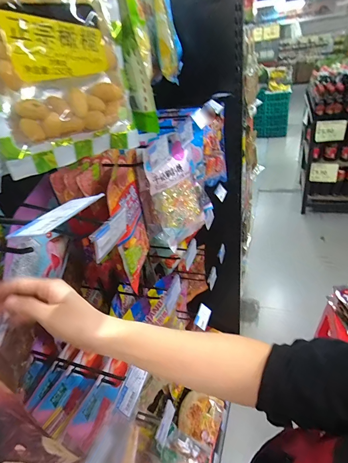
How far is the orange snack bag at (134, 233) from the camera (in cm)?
55.8
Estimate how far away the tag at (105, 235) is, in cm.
37.7
